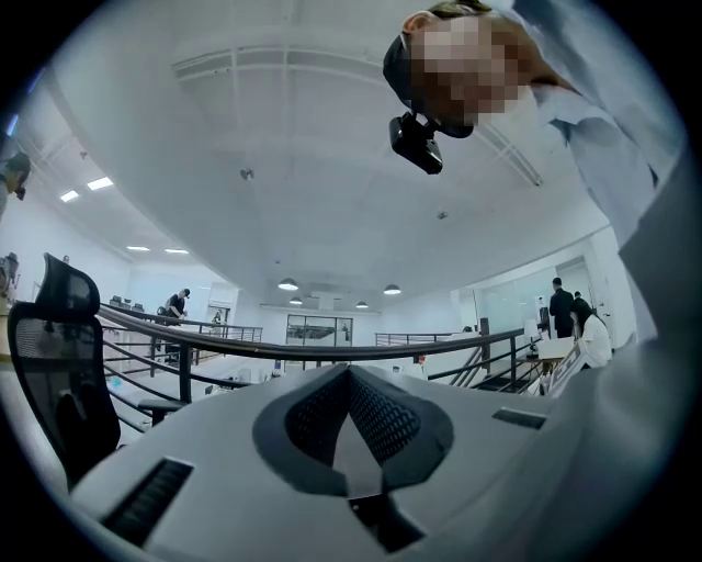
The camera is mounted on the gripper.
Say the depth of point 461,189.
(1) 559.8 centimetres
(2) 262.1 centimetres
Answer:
(2)
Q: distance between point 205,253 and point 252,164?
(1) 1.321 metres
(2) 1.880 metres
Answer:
(2)
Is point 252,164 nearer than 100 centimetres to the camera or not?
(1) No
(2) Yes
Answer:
(1)
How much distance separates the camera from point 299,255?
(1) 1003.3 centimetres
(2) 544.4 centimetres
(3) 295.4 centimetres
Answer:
(2)
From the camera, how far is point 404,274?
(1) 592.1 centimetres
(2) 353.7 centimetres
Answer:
(1)
